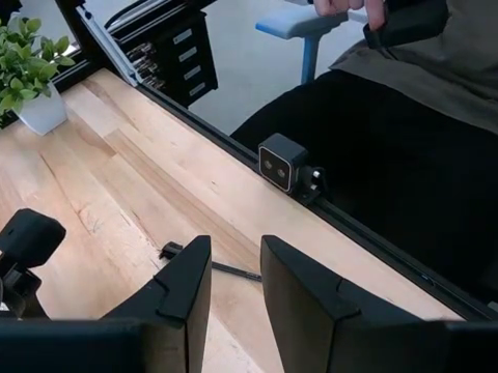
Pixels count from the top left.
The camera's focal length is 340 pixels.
Operator: If the gripper moves 16 cm in the direction it points, is it still short of the green plant near (3, 82), or not? Write 1 for yes and 0 for no.
Robot: 1
Operator: Alignment to the green plant near (3, 82), two components please: lateral and vertical. Use centimetres. Round it. Just the number. Positive means right and down.
Robot: (-27, -4)
